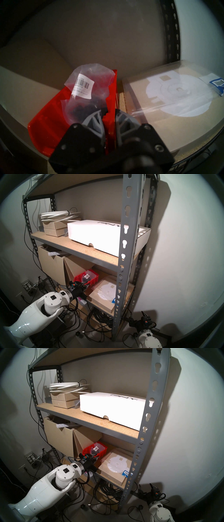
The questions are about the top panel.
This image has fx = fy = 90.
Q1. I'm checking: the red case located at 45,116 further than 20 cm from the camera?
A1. no

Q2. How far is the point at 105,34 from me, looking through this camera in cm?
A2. 28.2 cm

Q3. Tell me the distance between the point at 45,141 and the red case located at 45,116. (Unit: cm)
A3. 3.5 cm

